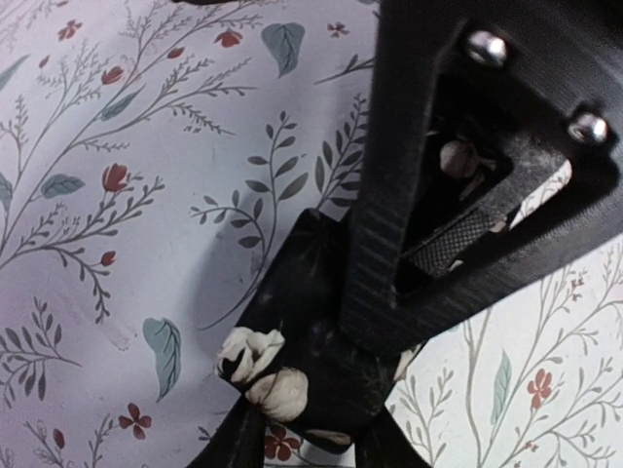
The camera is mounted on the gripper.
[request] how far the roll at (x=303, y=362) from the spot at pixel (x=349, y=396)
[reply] 15 mm
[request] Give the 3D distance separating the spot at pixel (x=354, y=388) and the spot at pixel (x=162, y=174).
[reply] 95 mm
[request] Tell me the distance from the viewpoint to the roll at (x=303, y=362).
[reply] 76 mm
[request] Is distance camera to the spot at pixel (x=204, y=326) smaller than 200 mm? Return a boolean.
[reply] True
